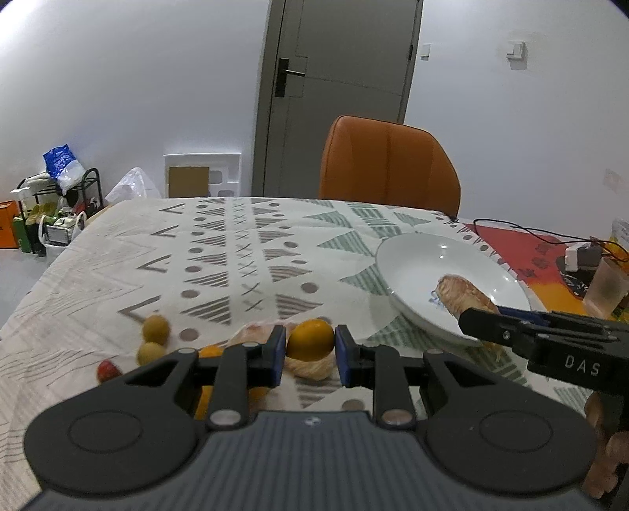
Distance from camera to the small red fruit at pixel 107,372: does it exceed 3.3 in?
yes
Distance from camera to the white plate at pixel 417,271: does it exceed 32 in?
no
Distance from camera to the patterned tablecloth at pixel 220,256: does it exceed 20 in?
no
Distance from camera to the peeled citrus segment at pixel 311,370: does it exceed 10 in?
no
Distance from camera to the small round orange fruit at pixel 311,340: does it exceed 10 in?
no
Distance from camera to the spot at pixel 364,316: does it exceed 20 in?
no
